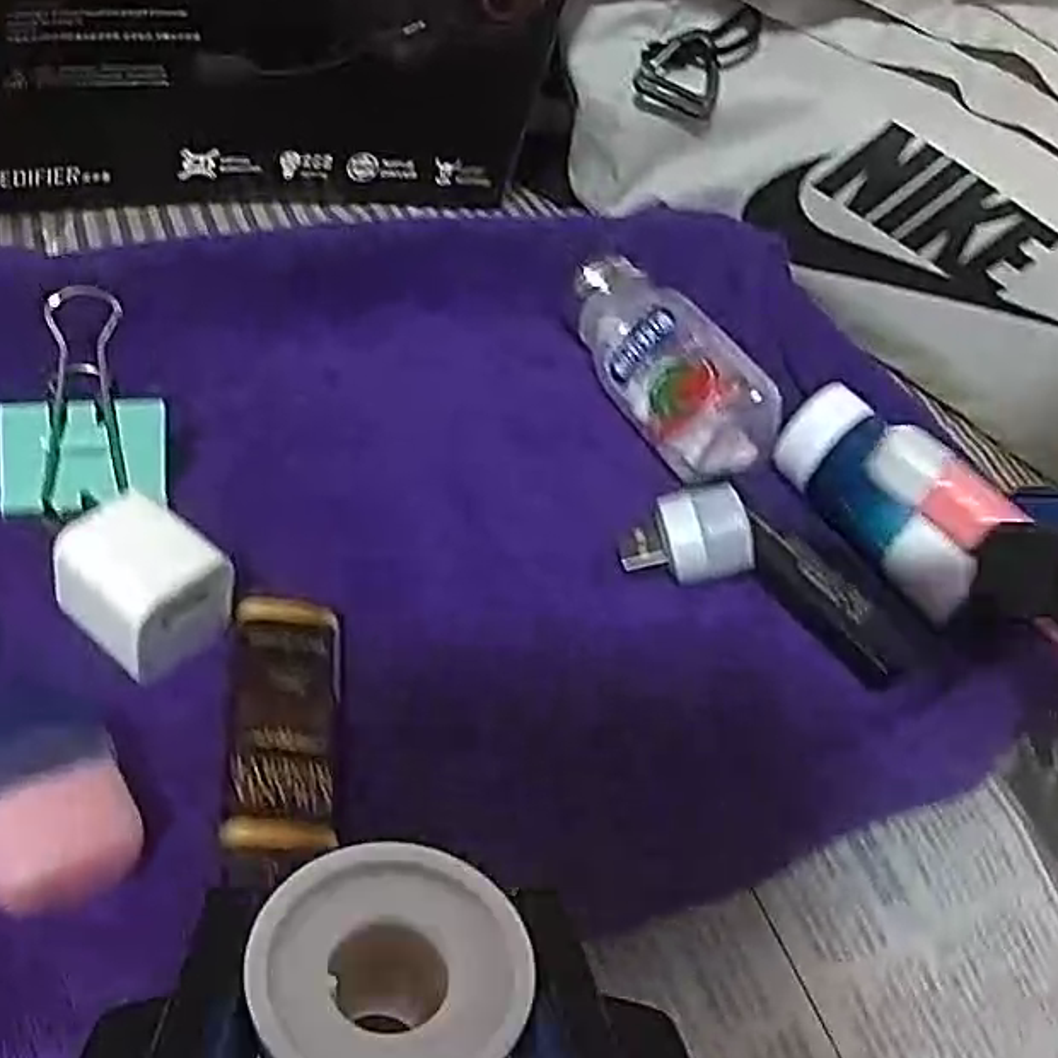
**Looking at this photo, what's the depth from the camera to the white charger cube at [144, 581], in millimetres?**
207 mm.

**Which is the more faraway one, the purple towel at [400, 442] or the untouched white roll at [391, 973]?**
The purple towel.

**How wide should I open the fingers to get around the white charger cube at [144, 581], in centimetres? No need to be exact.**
4 cm.

